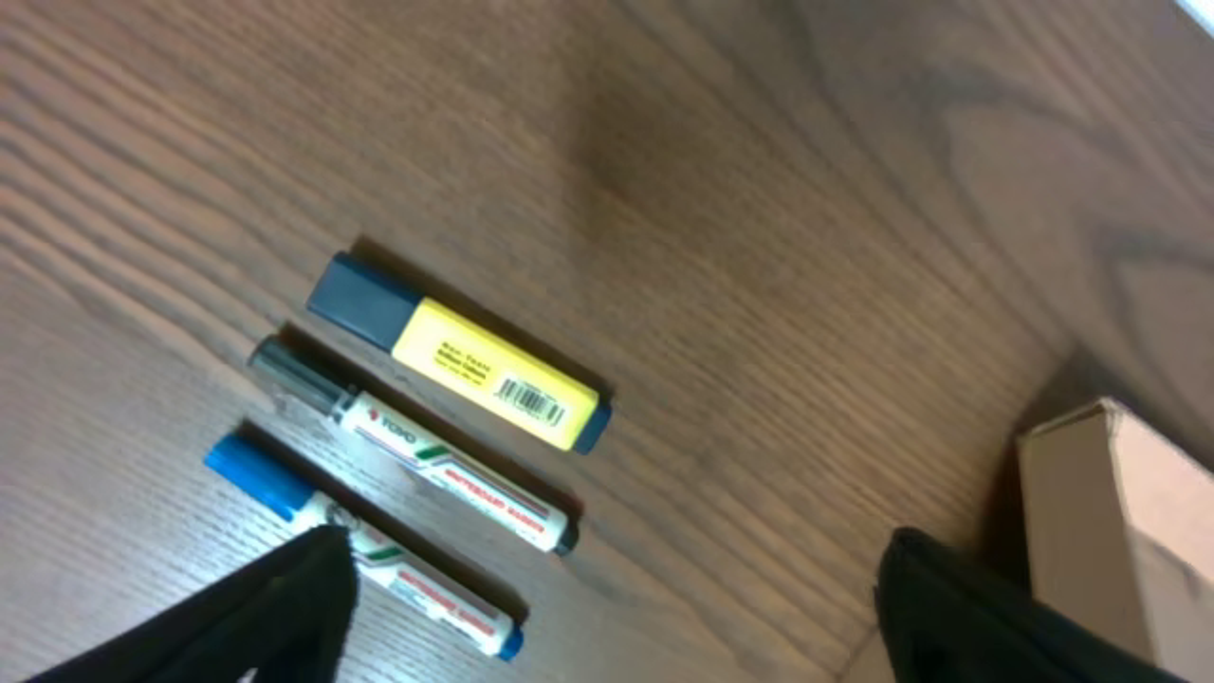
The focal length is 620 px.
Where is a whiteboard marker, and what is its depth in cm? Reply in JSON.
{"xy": [361, 414], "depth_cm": 22.3}
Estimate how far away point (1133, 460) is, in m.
0.26
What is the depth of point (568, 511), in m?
0.25
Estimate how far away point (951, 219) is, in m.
0.26
